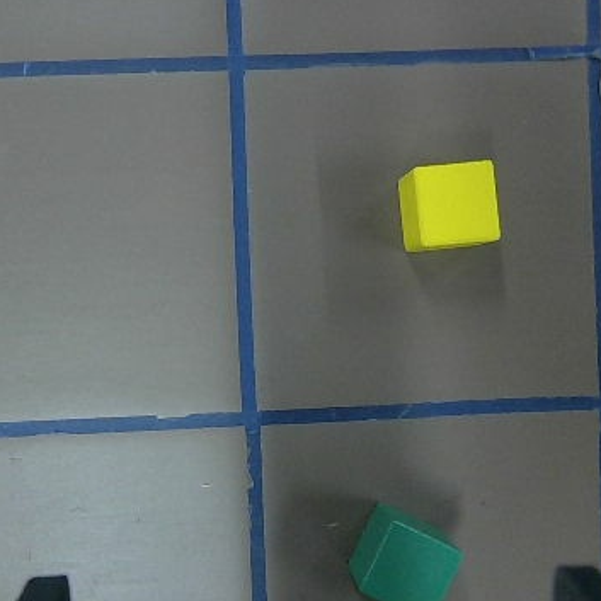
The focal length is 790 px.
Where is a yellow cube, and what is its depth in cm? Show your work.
Pixel: (446, 200)
Opposite edges: (400, 210), (495, 201)
Size in the image = sqrt((495 - 400)^2 + (210 - 201)^2) = 95 px
Actual size: about 5.9 cm
Depth = focal length * actual size / size in the image = 790 * 5.9 / 95 = 49.1 cm
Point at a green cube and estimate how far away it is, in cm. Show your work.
Pixel: (404, 562)
Opposite edges: (360, 542), (450, 586)
Size in the image = sqrt((450 - 360)^2 + (586 - 542)^2) = 100 px
Actual size: about 6.1 cm
Depth = focal length * actual size / size in the image = 790 * 6.1 / 100 = 48.2 cm
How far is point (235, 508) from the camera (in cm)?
52.8
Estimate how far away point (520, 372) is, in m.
0.535
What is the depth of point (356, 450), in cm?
53.1
